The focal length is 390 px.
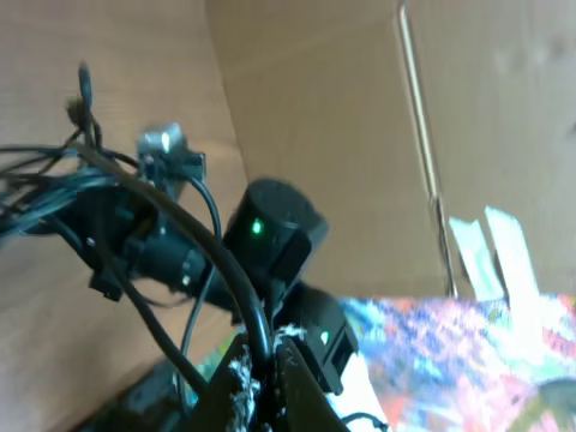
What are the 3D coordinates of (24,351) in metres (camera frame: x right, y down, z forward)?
(-0.347, 0.178, 0.492)

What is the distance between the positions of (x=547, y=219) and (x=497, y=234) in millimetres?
88

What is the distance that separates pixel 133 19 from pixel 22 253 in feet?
1.613

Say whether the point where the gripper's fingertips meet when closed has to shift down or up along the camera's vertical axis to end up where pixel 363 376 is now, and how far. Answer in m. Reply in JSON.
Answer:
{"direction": "down", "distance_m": 0.112}

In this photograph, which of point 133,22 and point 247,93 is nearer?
point 133,22

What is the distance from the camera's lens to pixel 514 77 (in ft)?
2.330

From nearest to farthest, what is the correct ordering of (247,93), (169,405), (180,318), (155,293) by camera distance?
(169,405) < (155,293) < (180,318) < (247,93)

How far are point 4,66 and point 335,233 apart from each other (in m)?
0.702

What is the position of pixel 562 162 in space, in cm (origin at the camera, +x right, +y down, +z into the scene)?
(48.8, -9.5, 71.2)

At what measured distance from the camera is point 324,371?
0.307 m

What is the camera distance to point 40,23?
0.570 m

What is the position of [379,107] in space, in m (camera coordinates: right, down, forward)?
(0.190, -0.226, 0.821)

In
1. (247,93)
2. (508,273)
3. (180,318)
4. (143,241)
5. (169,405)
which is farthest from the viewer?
(247,93)

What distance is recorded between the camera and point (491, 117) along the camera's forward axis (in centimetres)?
74.0

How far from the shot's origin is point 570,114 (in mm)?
690

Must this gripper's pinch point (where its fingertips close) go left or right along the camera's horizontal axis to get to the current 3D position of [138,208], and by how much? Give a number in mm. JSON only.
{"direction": "left", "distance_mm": 113}

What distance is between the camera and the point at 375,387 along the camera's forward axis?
1.004 m

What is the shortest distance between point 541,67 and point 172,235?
0.709m

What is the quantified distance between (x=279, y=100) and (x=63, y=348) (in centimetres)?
66.7

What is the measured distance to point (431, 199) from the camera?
823 mm

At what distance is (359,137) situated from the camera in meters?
0.854

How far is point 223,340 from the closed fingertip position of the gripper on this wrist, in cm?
79.6

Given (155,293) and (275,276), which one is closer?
(275,276)

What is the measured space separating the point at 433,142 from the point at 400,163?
0.078 metres

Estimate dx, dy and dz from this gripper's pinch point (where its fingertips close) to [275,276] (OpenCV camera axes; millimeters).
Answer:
(-5, 14, 216)

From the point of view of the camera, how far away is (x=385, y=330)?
951mm

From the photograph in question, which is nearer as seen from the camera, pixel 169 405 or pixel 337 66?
pixel 169 405
